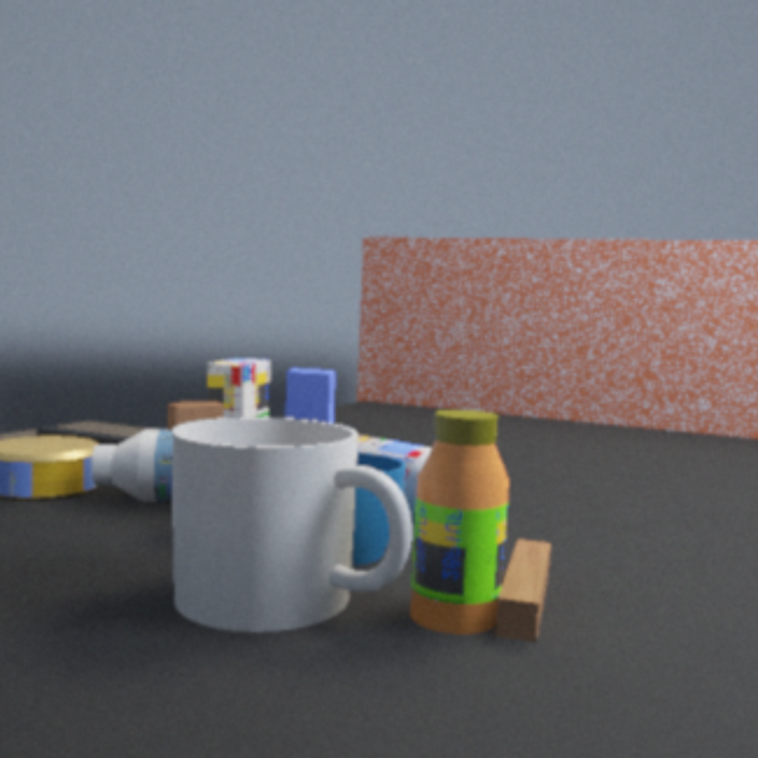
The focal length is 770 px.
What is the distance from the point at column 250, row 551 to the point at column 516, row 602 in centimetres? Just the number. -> 12.6
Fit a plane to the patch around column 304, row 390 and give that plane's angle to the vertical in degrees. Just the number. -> 0
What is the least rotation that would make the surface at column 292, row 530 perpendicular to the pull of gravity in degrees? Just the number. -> 89
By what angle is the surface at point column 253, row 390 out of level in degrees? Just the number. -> 90
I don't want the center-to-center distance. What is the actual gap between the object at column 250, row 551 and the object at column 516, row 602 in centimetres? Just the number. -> 4.7
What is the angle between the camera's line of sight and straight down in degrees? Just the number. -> 85
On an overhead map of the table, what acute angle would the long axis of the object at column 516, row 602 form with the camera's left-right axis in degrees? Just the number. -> 74
